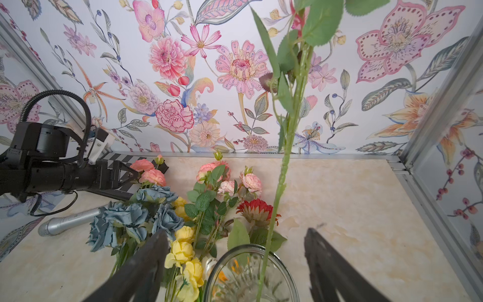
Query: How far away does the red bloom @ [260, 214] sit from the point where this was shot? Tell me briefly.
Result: It's about 39.3 cm away.
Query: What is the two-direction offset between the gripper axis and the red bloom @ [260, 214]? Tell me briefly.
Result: Shift 5.6 cm right and 22.3 cm down.
